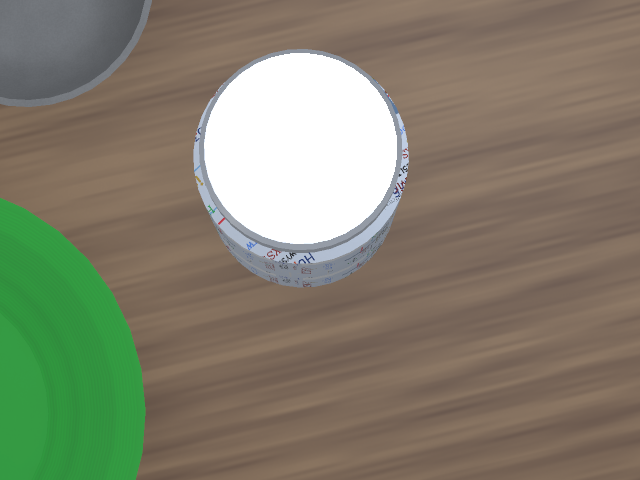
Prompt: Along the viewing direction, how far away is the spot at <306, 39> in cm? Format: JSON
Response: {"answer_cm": 80}

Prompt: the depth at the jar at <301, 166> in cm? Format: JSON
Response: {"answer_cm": 66}

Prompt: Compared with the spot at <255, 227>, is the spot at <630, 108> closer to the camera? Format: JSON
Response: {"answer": false}

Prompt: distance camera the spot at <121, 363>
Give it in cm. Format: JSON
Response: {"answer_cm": 76}

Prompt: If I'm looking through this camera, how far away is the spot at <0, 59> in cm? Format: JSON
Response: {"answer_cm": 79}

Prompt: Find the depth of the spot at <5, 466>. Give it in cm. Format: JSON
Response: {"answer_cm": 77}

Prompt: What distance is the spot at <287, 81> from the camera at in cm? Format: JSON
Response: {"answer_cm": 66}

